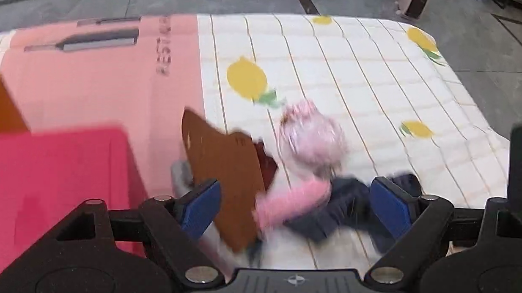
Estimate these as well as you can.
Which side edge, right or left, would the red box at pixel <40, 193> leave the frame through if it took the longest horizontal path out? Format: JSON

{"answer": "right"}

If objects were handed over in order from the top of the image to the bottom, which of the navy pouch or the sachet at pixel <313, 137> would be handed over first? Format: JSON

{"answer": "the sachet"}

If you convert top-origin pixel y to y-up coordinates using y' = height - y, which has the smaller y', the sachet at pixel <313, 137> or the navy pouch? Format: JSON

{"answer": "the navy pouch"}

